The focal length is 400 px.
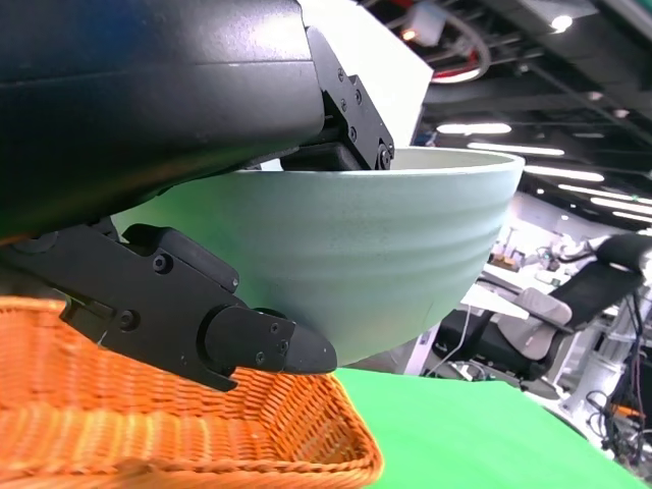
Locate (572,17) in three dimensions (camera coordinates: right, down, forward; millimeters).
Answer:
(2108, -2004, 3472)

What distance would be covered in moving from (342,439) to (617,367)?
2.512 metres

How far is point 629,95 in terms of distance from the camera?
417.8 cm

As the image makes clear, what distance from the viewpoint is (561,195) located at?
5.784m

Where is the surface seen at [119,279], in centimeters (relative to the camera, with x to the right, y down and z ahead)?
(-4.8, 0.8, 9.0)

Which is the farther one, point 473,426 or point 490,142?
point 490,142

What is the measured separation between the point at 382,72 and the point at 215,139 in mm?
2269

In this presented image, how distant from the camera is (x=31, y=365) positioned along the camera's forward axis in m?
0.321

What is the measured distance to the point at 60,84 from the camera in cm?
6.2

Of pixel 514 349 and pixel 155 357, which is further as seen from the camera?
pixel 514 349

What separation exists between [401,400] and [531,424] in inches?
8.89

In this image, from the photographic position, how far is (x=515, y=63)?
4629mm

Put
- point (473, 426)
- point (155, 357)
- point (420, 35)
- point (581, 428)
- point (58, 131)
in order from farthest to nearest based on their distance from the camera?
point (420, 35), point (581, 428), point (473, 426), point (155, 357), point (58, 131)

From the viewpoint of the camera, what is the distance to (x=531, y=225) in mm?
5957

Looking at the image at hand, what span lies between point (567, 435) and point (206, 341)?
68.9 centimetres

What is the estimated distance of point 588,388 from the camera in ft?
7.456

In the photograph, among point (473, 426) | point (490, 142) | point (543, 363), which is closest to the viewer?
point (473, 426)

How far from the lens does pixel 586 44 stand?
371.7cm

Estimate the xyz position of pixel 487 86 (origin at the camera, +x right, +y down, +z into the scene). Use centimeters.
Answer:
(202.0, -207.9, 518.3)

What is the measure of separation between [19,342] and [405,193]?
1.129 ft

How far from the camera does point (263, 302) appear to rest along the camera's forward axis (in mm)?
144

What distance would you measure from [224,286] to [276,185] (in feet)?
0.112

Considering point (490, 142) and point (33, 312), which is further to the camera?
point (490, 142)
